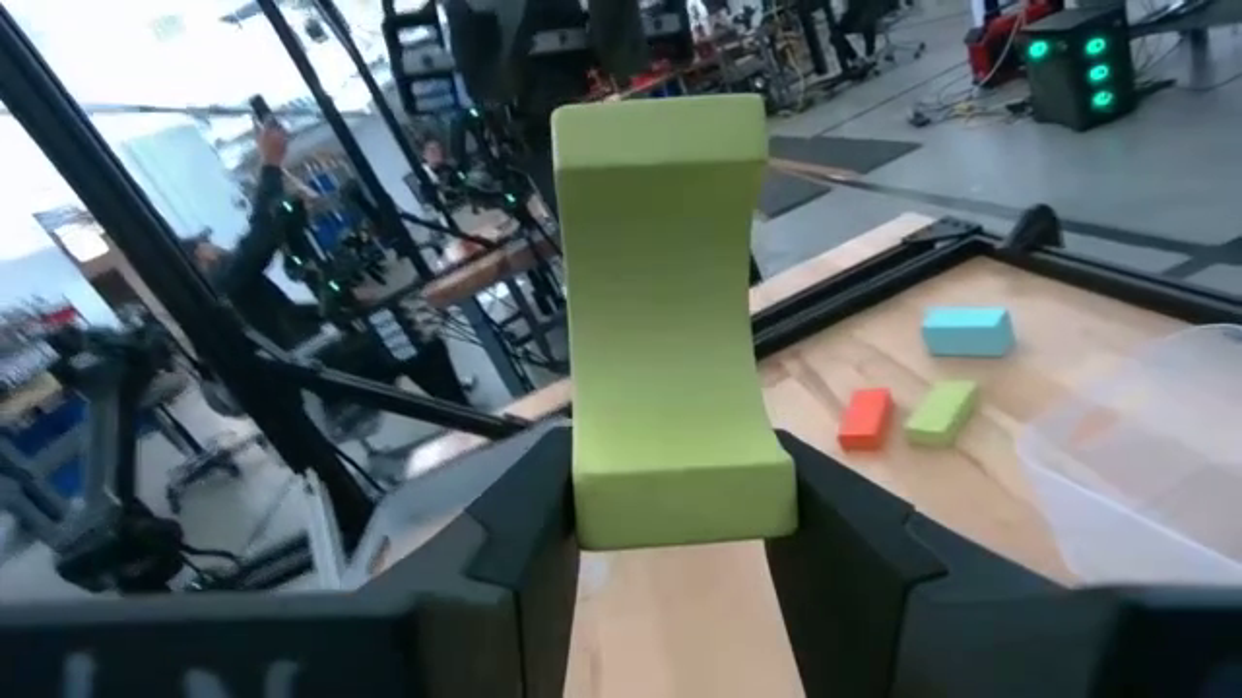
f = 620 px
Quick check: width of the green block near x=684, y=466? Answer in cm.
About 2.8 centimetres.
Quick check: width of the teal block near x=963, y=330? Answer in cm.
About 4.0 centimetres.
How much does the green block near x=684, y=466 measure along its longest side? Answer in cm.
About 6.4 centimetres.
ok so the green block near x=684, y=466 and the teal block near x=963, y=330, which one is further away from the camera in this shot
The teal block.
